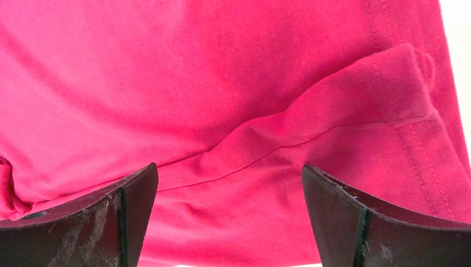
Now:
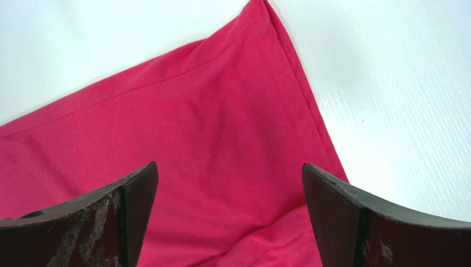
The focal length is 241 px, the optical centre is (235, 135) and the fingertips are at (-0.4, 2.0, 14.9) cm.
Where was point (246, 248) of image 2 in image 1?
[242, 145]
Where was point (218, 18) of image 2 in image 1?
out of view
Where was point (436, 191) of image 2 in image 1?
out of view
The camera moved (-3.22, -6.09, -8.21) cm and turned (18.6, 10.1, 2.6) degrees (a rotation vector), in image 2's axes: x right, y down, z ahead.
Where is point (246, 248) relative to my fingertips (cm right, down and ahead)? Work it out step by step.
In image 1: (242, 145)
Lens distortion: small
Corrected for the turn = (242, 145) rotated by (-18.6, -10.1, -2.6) degrees = (200, 229)
Shift in x = 200 - 246 = -46 px
Pixels from centre = 200 - 235 = -35 px
Depth = (focal length * move right - pixels from centre * move ahead) / shift = (241 * (-3.22) - (-35) * (-8.21)) / (-46) = (-776.02 - 287.35) / (-46) = -1063.37 / (-46) = 23.1 cm
Right of the camera = (x - centre x) * depth / focal length = (246 - 235) * 23.1 / 241 = 1.1 cm
Down from the camera = (y - centre y) * depth / focal length = (248 - 135) * 23.1 / 241 = 10.8 cm
Offset = (right, down, depth) - fingertips = (1.1, 10.8, 23.1) - (-0.4, 2.0, 14.9) = (1.5, 8.8, 8.2) cm
Would the fingertips close on that exact spot? no
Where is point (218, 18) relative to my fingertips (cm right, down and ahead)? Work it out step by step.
In image 1: out of view, so can't triangulate
Depth by eye ≈ 24.0 cm
Right of the camera = (x - centre x) * depth / focal length = (218 - 235) * 24.0 / 241 = -1.7 cm
Down from the camera = (y - centre y) * depth / focal length = (18 - 135) * 24.0 / 241 = -11.7 cm
Offset = (right, down, depth) - fingertips = (-1.7, -11.7, 24.0) - (-0.4, 2.0, 14.9) = (-1.3, -13.7, 9.1) cm
Would the fingertips close on that exact spot? no
